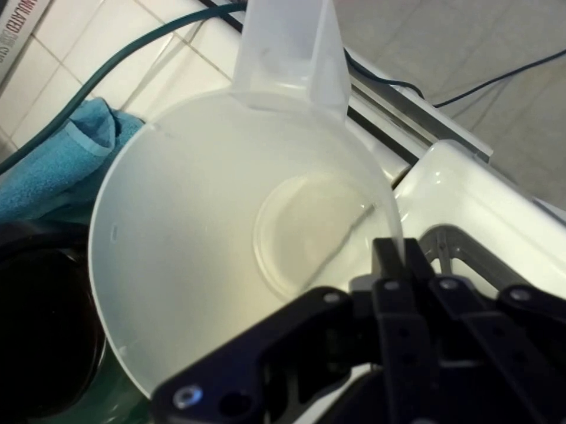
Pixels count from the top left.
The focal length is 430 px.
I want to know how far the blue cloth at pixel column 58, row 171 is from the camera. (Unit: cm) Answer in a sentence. The estimated depth of the blue cloth at pixel column 58, row 171 from the camera is 39.4 cm.
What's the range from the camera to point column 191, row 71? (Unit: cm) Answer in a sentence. Point column 191, row 71 is at a depth of 45.6 cm.
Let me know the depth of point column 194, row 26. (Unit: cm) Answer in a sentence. Point column 194, row 26 lies at roughly 46.2 cm from the camera.
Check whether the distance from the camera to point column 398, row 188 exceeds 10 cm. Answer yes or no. yes
